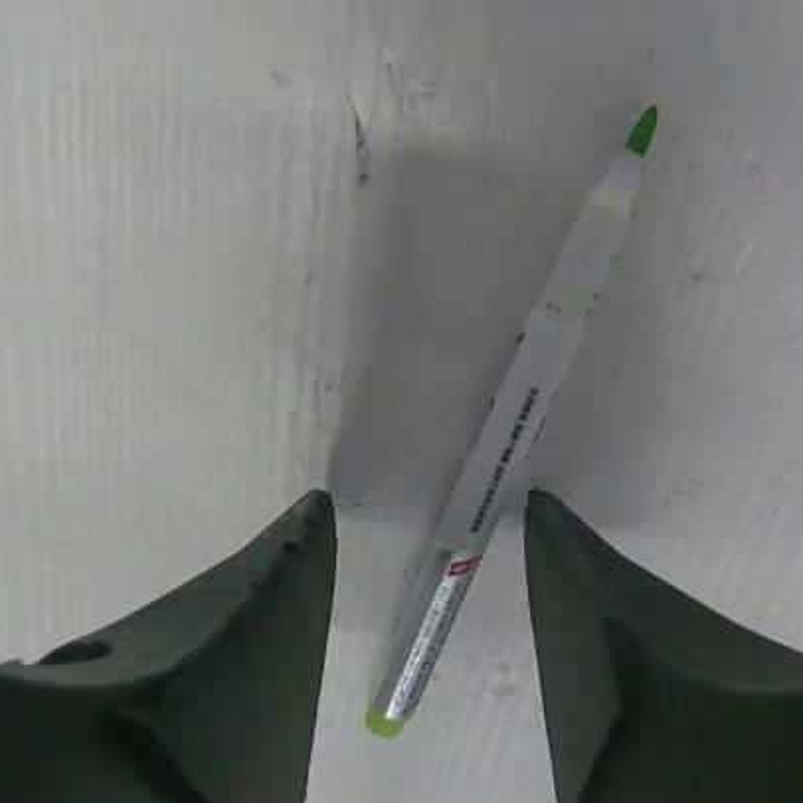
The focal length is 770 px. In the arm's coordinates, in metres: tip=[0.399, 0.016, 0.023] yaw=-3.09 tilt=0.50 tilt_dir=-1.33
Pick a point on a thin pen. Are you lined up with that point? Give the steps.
Thin pen: pixel (525, 422)
Where the gripper would land: (432, 500)
Gap right in the picture ≈ 0.017 m
Gap up in the picture ≈ 0.017 m
Picture right, in the arm's axes = (cos(yaw), sin(yaw)) = (cos(-3.09), sin(-3.09)) = (-0.999, -0.052)
Picture up, in the arm's axes = (-sin(yaw), cos(yaw)) = (0.052, -0.999)
Move = gap right × picture right + gap up × picture up = 0.017 × (-0.999, -0.052) + 0.017 × (0.052, -0.999) = (-0.016, -0.018) m
Target = tip + move = (0.399, 0.016) + (-0.016, -0.018) = (0.383, -0.002) m
Distance to move = √((-0.016)² + (-0.018)²) = 0.024 m
Lined up (within 0.02 m)? 0.024 ≥ 0.02, so no
